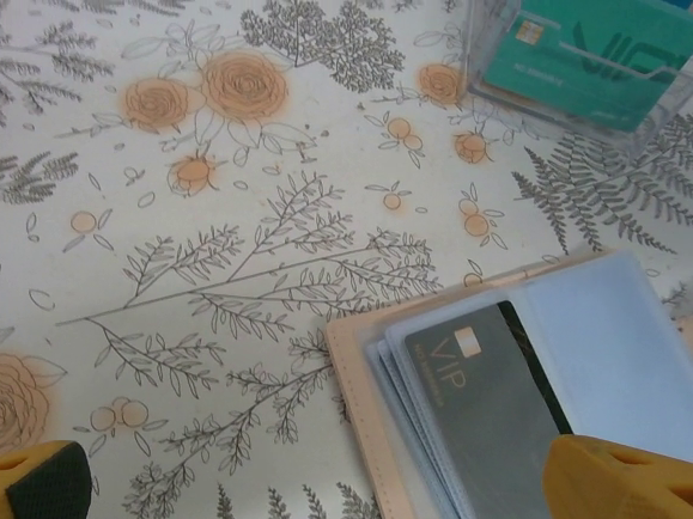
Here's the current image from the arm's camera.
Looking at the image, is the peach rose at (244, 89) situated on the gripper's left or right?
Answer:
left
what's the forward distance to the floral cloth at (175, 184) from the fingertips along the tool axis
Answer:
12.8 cm
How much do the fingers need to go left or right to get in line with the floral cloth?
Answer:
left: 5.8 cm
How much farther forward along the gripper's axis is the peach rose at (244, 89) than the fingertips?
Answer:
17.0 cm
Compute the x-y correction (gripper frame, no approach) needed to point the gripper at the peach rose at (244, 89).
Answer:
left: 3.2 cm; up: 6.1 cm
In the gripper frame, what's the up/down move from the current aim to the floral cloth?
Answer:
up: 2.6 cm
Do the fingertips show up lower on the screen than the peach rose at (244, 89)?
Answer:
yes
